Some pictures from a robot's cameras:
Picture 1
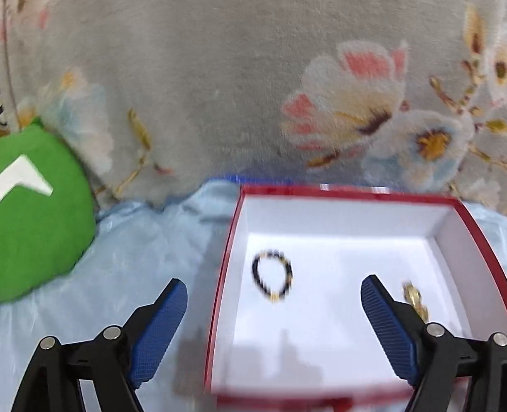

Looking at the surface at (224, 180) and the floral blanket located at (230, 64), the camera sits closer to the floral blanket located at (230, 64).
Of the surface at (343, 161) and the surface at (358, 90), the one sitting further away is the surface at (343, 161).
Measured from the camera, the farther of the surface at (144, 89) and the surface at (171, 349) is the surface at (144, 89).
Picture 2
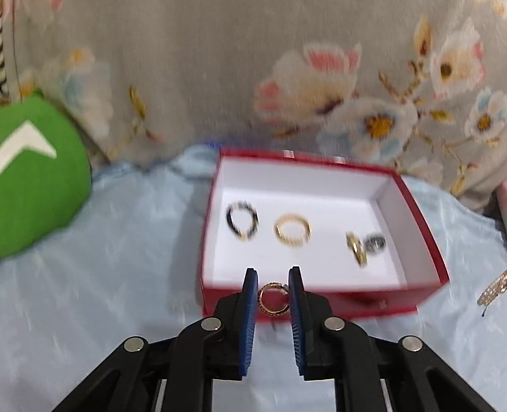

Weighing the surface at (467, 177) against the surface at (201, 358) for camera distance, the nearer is the surface at (201, 358).
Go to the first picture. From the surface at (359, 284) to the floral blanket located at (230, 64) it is 33.3 cm.
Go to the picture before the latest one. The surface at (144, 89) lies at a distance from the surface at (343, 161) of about 32.6 cm.
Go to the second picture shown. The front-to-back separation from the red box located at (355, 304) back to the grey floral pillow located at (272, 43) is 7.1 cm.
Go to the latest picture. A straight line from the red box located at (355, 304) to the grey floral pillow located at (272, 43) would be 39.5 cm long.
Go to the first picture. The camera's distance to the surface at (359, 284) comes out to 30.4 cm.
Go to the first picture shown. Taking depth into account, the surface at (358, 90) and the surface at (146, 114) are 30.3 cm apart.
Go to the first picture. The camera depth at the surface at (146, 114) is 33.8 cm.
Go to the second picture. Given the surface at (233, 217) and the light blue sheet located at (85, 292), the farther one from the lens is the surface at (233, 217).
